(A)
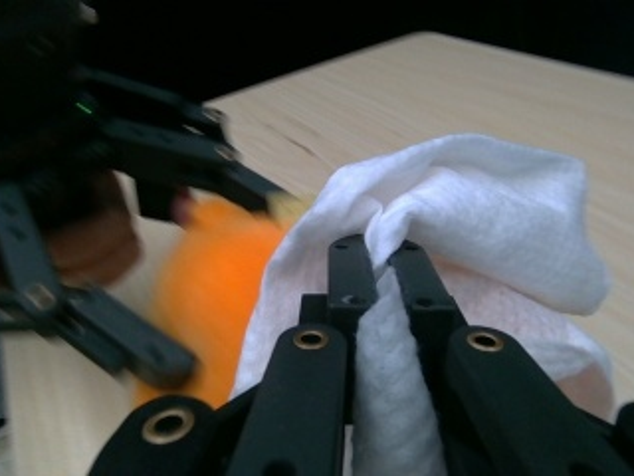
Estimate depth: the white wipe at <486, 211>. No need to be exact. 10 centimetres.
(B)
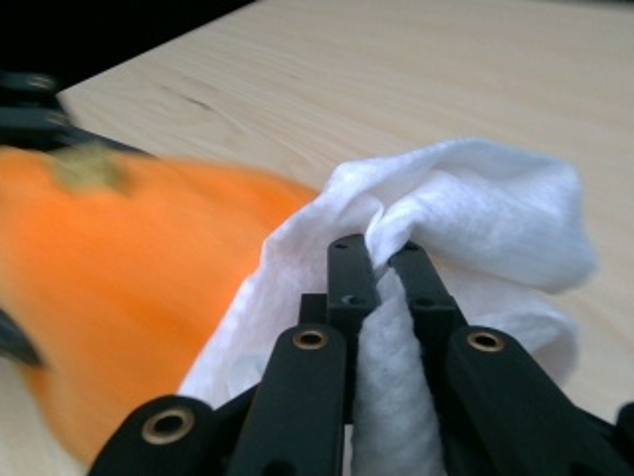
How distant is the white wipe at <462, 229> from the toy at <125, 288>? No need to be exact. 8 centimetres.
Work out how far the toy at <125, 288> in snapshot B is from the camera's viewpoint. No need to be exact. 11 centimetres.
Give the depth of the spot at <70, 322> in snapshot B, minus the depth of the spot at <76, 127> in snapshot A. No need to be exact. -5 centimetres.
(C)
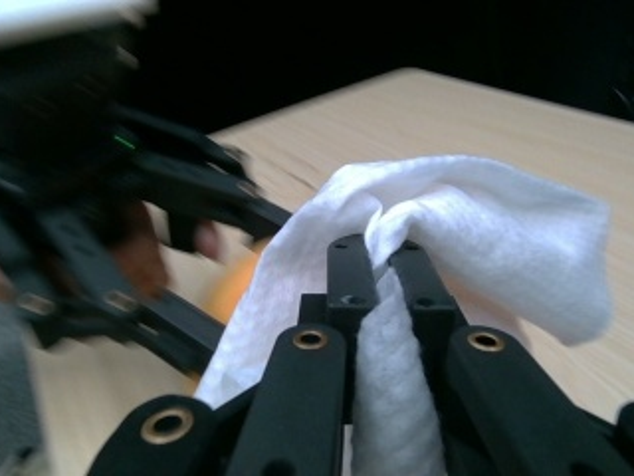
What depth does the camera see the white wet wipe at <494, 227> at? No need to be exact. 11 centimetres.
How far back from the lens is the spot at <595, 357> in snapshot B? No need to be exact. 17 centimetres.
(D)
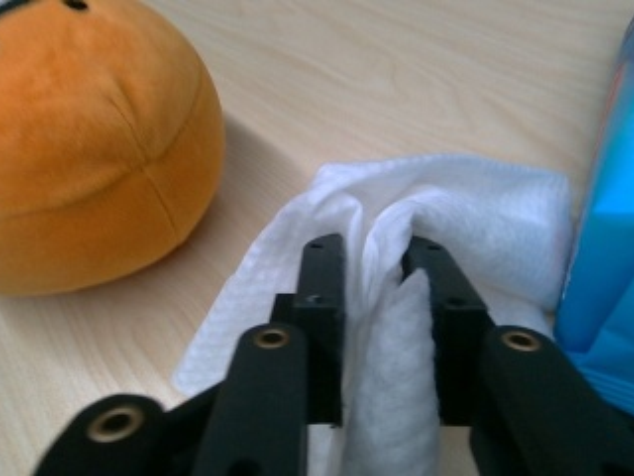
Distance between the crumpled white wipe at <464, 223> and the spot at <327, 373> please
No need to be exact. 5 centimetres.
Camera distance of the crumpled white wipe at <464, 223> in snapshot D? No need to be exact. 10 centimetres.
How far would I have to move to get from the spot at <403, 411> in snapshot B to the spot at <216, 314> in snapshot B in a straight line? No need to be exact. 6 centimetres.
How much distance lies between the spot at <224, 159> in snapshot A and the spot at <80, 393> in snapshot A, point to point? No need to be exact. 16 centimetres.
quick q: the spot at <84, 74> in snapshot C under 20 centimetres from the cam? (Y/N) Y.
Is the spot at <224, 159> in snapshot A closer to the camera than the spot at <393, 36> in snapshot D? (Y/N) Y.
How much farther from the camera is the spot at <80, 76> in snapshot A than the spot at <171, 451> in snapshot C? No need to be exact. 11 centimetres.
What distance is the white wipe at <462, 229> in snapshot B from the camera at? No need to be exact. 11 centimetres.
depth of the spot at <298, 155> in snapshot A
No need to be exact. 40 centimetres.
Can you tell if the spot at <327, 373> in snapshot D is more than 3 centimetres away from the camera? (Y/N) Y.
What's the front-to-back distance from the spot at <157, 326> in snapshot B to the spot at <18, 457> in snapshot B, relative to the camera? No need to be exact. 8 centimetres.
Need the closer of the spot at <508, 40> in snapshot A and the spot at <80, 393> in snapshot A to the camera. The spot at <80, 393> in snapshot A.
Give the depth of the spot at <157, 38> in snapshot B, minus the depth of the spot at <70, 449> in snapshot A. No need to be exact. 45 centimetres.
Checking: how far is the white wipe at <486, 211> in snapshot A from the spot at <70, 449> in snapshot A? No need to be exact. 22 centimetres.
